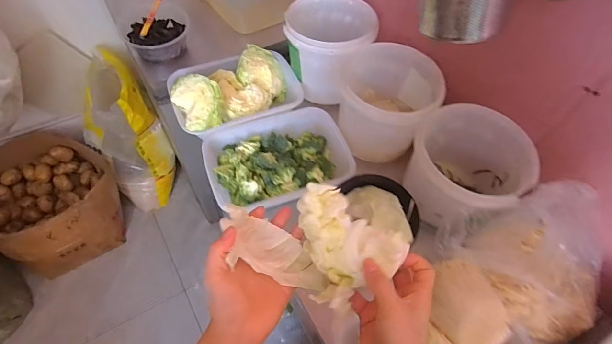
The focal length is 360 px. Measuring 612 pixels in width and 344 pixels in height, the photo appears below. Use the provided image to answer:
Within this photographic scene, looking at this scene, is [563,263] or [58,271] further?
[58,271]

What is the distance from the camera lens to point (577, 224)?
589 mm

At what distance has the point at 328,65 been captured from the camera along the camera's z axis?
788 mm

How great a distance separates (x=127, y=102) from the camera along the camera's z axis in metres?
1.181

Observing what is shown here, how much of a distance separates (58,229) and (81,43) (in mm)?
685

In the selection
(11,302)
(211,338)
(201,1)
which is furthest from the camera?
(11,302)

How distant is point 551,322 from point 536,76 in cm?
42.1

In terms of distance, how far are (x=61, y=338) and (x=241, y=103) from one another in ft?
4.004

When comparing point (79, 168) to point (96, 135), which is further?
point (79, 168)

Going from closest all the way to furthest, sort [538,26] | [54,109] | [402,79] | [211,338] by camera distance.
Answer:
[211,338], [538,26], [402,79], [54,109]

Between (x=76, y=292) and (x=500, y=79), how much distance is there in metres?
1.623

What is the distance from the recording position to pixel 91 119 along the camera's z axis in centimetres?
127.3

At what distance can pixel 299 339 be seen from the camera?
135.9cm

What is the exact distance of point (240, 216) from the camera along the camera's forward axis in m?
0.422

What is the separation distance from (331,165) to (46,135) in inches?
52.05

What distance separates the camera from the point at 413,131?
2.316 ft

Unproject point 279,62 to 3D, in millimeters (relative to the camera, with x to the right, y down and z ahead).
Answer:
(-69, -286, 924)

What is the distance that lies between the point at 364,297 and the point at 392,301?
68 millimetres

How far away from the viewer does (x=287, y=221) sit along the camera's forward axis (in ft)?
1.496

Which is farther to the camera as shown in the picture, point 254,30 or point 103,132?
point 103,132

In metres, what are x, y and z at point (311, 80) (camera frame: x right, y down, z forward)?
(0.013, -0.217, 0.847)

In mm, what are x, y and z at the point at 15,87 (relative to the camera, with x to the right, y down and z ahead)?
(-919, -266, 1124)

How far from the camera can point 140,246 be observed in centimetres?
156.6
